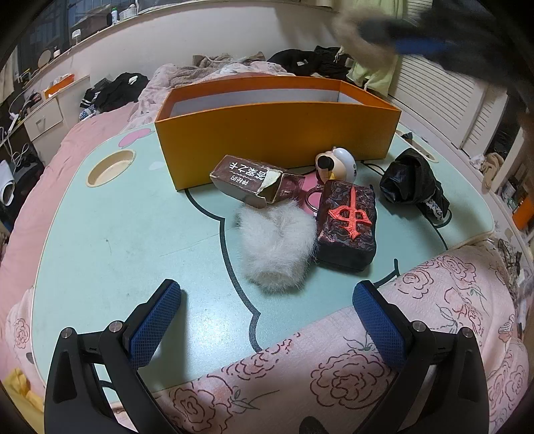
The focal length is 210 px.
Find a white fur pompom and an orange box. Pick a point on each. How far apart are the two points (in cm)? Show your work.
White fur pompom: at (277, 234), depth: about 11.2 cm
Orange box: at (277, 121), depth: about 14.5 cm
Gap across the image: about 8.5 cm
Depth gap = 14.5 - 11.2 = 3.3 cm
Straight-line distance = sqrt(gap across the image^2 + depth gap^2) = sqrt(8.5^2 + 3.3^2) = 9.1 cm
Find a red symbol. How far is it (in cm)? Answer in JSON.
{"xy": [334, 213], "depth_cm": 11.9}
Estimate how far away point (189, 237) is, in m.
0.140
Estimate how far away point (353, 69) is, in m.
0.851
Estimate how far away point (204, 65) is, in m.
0.905
